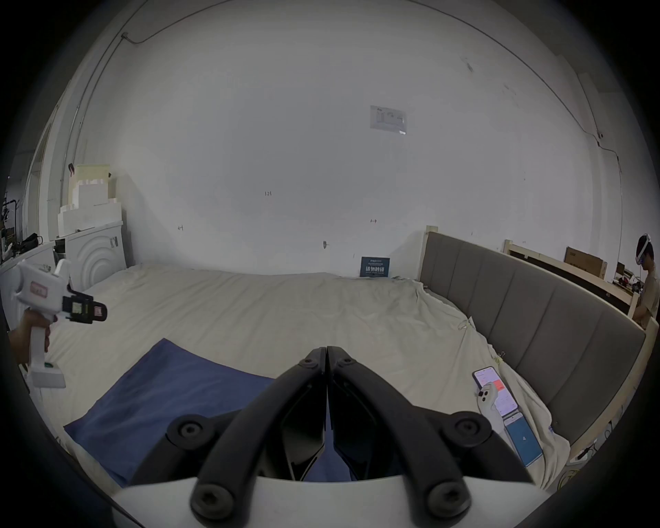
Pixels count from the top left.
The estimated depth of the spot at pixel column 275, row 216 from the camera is 42.0 inches.
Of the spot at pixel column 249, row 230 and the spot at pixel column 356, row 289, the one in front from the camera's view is the spot at pixel column 356, row 289.
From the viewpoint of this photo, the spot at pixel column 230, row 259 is 44.3 inches away.
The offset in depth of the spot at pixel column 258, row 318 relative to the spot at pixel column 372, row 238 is -19.0 inches.
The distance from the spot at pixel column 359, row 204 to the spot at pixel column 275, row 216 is 19.1 inches.
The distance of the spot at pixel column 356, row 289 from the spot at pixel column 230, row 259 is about 31.3 inches.
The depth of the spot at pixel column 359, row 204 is 42.0 inches.
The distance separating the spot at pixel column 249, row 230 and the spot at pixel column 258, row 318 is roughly 24.9 inches.
